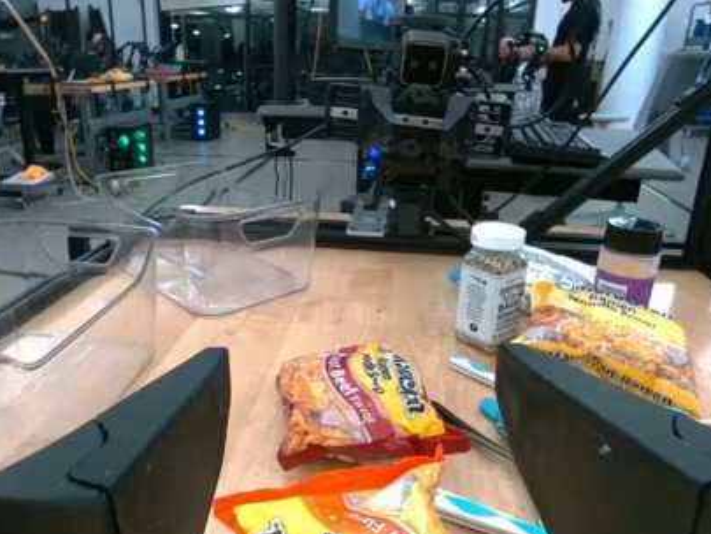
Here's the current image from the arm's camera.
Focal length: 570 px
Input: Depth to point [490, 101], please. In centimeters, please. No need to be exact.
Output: approximately 58 cm
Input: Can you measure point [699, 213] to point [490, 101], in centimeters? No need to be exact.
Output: approximately 33 cm
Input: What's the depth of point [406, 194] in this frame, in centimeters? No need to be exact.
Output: approximately 76 cm
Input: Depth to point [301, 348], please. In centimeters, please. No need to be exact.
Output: approximately 50 cm
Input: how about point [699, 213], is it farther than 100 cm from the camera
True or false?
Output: false
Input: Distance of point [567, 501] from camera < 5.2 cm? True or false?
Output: false
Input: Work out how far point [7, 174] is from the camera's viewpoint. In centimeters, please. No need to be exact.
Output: approximately 387 cm
